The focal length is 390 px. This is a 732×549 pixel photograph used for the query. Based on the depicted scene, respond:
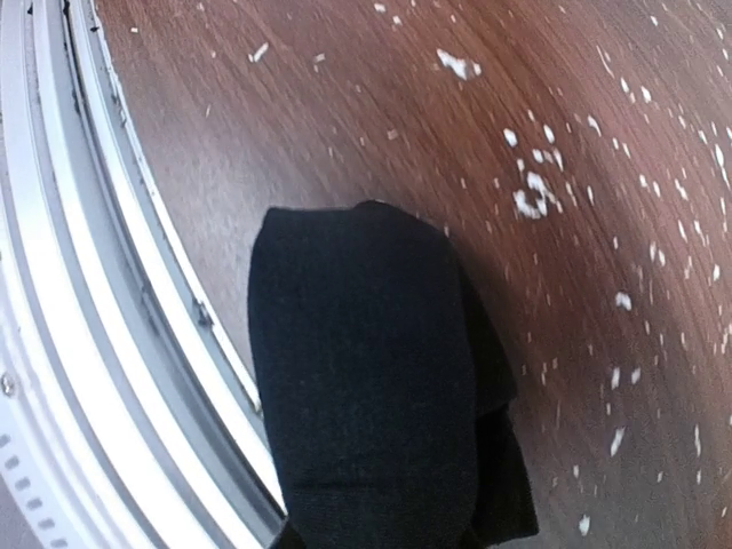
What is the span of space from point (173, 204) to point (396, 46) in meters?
0.088

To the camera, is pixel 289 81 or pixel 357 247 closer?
pixel 357 247

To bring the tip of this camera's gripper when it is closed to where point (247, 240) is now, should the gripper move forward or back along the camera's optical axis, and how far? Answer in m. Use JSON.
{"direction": "forward", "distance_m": 0.019}

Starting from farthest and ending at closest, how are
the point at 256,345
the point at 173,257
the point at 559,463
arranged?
the point at 173,257 → the point at 559,463 → the point at 256,345

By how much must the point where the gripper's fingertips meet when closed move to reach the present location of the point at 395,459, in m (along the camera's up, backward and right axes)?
(0.025, 0.035, 0.002)

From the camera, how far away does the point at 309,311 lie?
64mm

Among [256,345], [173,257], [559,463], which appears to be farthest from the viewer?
[173,257]

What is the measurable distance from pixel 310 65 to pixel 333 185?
43 mm

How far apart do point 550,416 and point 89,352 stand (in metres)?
0.157

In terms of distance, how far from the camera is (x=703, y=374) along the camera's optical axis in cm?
10.0

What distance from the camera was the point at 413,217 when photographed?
0.106 m

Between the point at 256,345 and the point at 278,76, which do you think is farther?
the point at 278,76

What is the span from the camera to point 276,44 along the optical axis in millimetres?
114

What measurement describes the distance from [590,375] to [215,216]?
125 mm

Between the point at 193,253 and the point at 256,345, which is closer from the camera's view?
the point at 256,345

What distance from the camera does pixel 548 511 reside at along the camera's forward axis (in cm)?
10.2

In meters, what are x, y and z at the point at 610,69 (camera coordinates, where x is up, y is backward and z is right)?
(0.072, -0.107, 0.085)

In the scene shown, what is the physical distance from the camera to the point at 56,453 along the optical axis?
0.111 m

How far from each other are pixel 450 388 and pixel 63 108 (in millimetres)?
182

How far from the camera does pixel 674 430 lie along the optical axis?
0.327 ft

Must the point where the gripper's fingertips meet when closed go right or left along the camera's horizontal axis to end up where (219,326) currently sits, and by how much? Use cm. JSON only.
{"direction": "left", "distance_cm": 4.8}

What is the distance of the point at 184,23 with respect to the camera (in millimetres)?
117

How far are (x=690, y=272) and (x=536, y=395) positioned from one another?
0.070 m

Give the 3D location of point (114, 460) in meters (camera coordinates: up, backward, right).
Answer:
(-0.070, -0.111, -0.095)

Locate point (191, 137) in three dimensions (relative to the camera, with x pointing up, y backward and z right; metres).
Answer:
(0.044, -0.114, -0.059)

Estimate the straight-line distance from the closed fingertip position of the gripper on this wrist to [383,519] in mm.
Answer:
42

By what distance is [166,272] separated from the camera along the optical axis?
12.4 cm
